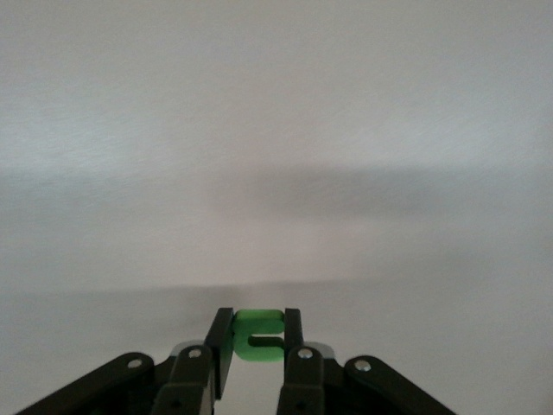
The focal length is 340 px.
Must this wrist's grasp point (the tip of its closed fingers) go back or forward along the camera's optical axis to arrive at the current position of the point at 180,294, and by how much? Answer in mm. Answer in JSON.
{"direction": "forward", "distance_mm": 36}

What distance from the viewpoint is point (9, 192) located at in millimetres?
185

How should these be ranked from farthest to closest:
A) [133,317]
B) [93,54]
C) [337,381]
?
1. [133,317]
2. [93,54]
3. [337,381]

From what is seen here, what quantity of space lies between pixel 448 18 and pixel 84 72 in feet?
0.69

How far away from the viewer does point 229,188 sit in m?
0.20

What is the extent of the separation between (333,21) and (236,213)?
12.3cm

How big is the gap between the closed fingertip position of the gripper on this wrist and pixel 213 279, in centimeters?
5.2

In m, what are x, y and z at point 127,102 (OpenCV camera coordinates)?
(-0.084, -0.060, 0.184)

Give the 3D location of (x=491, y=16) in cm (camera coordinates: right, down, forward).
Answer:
(12.6, -11.5, 19.7)

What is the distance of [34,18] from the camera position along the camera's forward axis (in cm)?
17.5

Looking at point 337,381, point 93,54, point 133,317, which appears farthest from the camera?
point 133,317

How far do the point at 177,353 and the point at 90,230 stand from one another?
4.12 inches

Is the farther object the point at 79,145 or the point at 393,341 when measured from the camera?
the point at 393,341

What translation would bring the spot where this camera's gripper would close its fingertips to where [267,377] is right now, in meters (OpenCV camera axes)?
(0.003, 0.044, 0.048)

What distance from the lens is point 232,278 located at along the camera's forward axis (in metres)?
0.20

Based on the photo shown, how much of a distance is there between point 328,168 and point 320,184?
0.01m

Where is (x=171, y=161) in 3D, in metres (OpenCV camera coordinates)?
(-0.061, -0.028, 0.191)

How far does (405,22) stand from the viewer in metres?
0.19

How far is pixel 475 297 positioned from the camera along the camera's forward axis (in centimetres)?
21.9

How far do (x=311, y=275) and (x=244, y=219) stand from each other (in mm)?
54

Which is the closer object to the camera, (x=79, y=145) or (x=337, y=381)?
(x=337, y=381)

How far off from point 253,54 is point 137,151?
0.09 meters

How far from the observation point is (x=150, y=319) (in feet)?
0.66

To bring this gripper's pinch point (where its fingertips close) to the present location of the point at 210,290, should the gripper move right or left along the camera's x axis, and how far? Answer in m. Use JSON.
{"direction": "left", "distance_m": 0.031}

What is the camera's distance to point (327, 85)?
0.19 meters

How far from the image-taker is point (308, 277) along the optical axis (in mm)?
207
